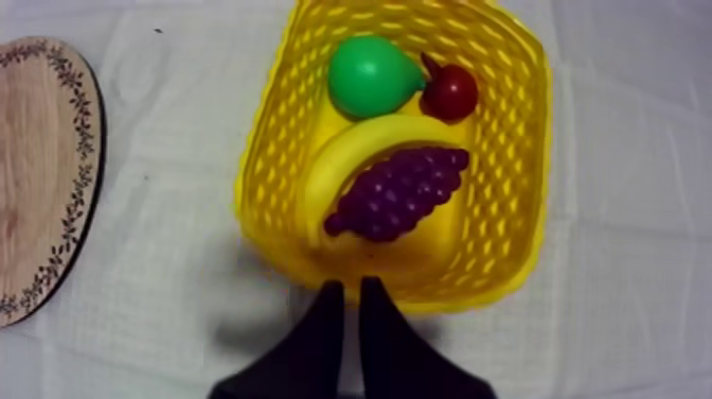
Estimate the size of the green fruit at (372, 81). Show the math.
Physical size ≈ 6.4 cm
Edges: (339, 48), (398, 107)
Apparent size = √((398 − 339)² + (107 − 48)²) = 83 px
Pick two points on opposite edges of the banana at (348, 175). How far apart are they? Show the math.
Physical size ≈ 12.6 cm
Edges: (297, 212), (430, 118)
Apparent size = √((430 − 297)² + (212 − 118)²) = 163 px
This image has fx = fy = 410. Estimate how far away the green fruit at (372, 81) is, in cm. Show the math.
Distance from the camera = focal length × physical size / apparent size = 410 × 6.4 / 83 = 31.6 cm
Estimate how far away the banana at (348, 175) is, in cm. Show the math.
Distance from the camera = focal length × physical size / apparent size = 410 × 12.6 / 163 = 31.7 cm
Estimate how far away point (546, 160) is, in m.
0.242
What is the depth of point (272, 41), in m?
0.343
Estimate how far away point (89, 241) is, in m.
0.287
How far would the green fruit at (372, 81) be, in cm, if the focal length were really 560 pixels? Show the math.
Distance from the camera = focal length × physical size / apparent size = 560 × 6.4 / 83 = 43.2 cm
